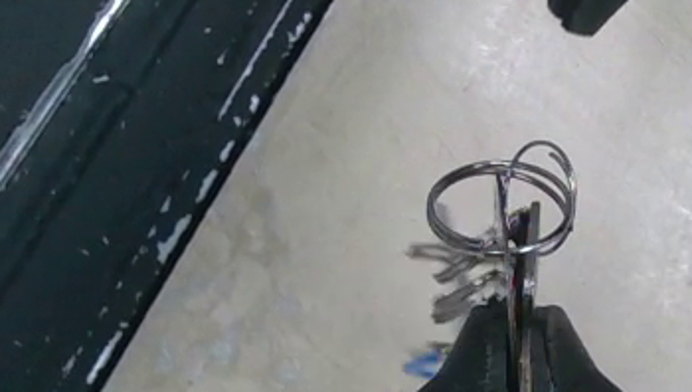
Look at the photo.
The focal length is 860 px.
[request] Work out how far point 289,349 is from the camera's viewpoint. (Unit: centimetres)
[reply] Somewhere near 32.9 cm.
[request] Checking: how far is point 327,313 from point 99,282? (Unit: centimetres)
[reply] That's roughly 7.9 cm.
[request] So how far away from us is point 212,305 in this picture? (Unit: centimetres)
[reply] The depth is 33.0 cm.
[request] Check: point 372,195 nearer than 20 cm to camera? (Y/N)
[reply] N
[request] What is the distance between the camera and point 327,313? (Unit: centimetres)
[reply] Close to 33.2 cm.
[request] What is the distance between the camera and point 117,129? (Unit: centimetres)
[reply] Roughly 33.2 cm.
